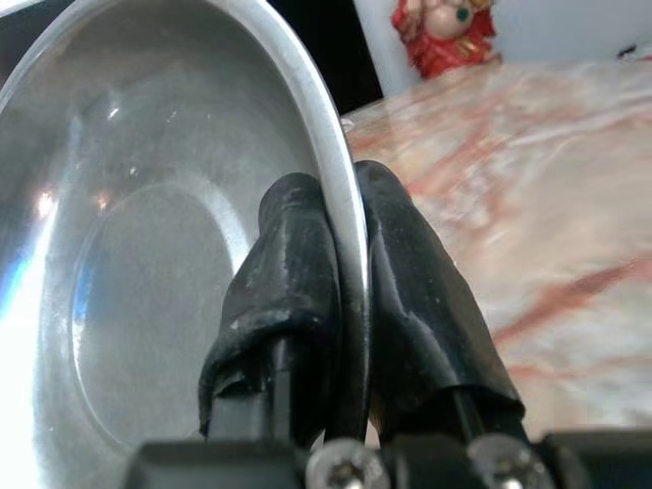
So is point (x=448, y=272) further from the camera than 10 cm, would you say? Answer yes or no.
no
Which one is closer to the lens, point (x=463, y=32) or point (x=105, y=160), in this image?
Point (x=105, y=160), it seems.
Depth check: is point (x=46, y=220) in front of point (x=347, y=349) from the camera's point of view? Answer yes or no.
no
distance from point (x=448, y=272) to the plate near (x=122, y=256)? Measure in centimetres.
Straight line: 12.7 cm.
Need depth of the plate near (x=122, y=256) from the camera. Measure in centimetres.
Somewhere near 15.0 cm.
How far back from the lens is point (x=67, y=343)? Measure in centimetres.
It's about 15.8 cm away.
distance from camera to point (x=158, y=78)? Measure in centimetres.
It's roughly 14.1 cm from the lens.
